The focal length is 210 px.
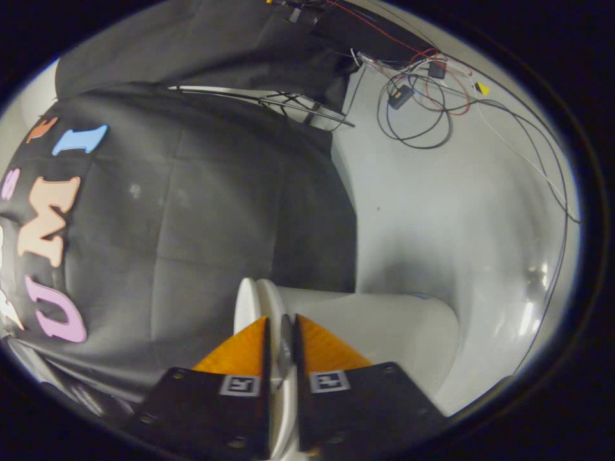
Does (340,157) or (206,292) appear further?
(340,157)

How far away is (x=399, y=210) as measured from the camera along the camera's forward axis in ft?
2.185

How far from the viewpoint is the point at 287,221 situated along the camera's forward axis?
0.789m

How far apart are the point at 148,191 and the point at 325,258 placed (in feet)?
2.421

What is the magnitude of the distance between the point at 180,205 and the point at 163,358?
659 mm

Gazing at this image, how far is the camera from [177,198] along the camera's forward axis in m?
0.607

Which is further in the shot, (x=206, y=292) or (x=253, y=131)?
(x=253, y=131)

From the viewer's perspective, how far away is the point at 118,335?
1.359 feet

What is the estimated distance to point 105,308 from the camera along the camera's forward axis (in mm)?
415

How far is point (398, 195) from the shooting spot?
67.3 cm

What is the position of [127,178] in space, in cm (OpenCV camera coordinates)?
(-62.4, -22.8, 52.0)

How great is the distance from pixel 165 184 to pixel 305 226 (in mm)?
554

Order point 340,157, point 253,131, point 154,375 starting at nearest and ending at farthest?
point 154,375 < point 253,131 < point 340,157

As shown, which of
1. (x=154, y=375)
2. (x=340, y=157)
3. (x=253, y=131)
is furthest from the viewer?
(x=340, y=157)

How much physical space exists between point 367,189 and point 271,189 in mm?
395

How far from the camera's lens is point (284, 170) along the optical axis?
82.9 centimetres

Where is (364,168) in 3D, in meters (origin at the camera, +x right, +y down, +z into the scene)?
(0.261, -0.316, 0.874)

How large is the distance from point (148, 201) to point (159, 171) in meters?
0.129

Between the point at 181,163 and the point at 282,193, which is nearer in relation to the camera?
the point at 181,163

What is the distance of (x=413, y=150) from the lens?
1.929ft

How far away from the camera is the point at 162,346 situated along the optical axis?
1.630ft

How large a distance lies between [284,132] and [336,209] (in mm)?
509

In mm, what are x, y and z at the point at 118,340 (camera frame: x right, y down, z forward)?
(-657, 453, 408)
